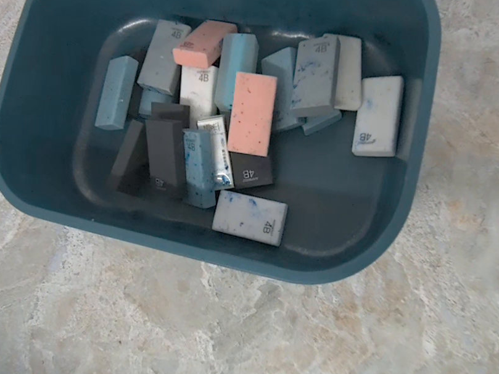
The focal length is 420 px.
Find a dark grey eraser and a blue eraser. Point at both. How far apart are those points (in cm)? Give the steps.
Dark grey eraser: at (164, 129), depth ≈ 25.2 cm
Blue eraser: at (123, 68), depth ≈ 27.3 cm
Offset across the image ≈ 5.2 cm
Depth offset = 27.3 - 25.2 = 2.1 cm
Straight-line distance = sqrt(offset across the image^2 + depth offset^2) = sqrt(5.2^2 + 2.1^2) = 5.6 cm
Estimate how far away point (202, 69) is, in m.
0.267
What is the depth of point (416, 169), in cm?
19.0
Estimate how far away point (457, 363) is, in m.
0.233
